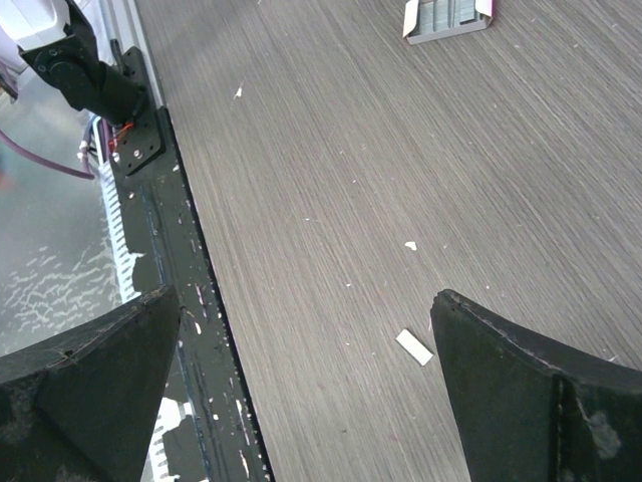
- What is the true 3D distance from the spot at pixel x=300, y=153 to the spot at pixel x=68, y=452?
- Straight line: 37.7 centimeters.
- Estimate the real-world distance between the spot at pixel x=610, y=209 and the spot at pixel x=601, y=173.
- Somewhere around 2.7 centimeters.
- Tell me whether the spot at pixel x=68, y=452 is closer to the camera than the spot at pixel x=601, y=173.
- yes
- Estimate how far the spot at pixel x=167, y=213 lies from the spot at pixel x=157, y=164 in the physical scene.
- Best guess: 7.2 centimeters.
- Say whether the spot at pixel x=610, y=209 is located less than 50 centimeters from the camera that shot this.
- yes
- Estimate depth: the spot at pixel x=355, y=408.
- Looks like 34.4 centimeters.
